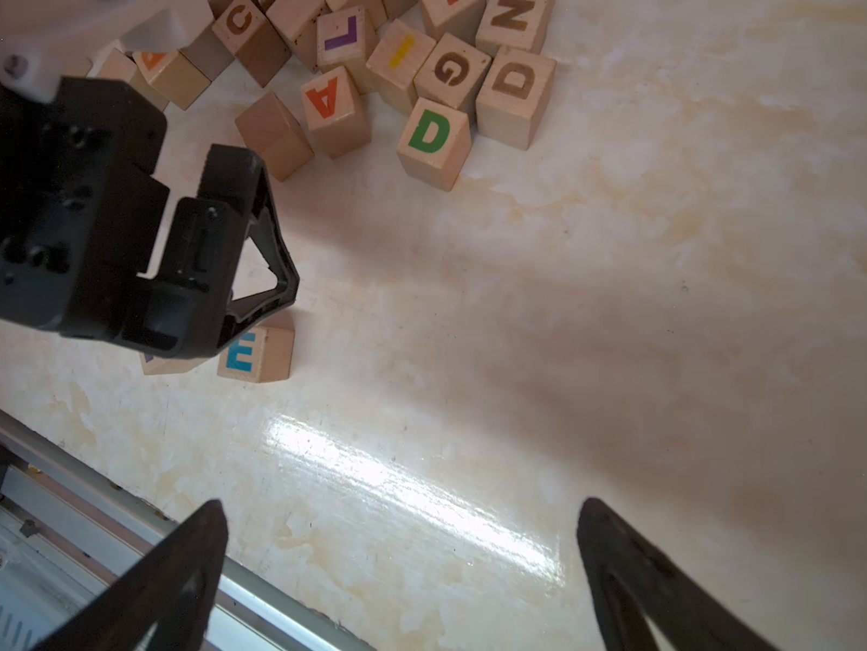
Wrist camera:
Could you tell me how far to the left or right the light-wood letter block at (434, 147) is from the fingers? 0.018 m right
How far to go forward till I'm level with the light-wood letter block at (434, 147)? 0.143 m
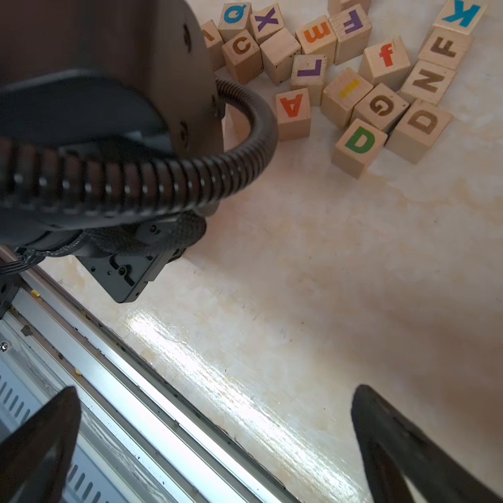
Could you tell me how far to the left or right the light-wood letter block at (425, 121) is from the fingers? 0.166 m right
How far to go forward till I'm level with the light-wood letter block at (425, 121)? 0.177 m
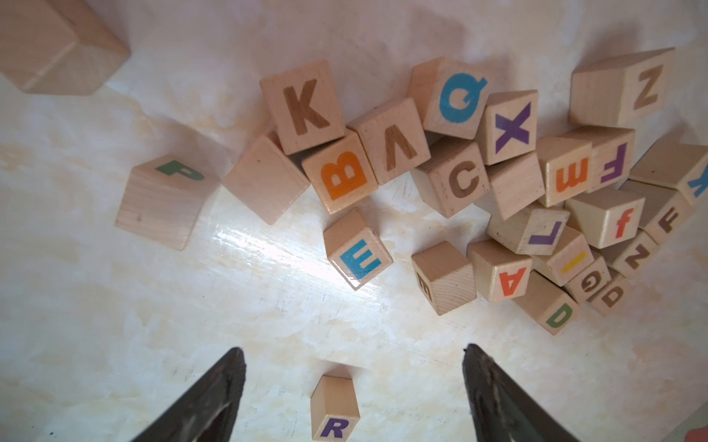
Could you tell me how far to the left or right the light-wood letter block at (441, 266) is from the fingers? 0.059 m right
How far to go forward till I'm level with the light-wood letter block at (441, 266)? 0.069 m
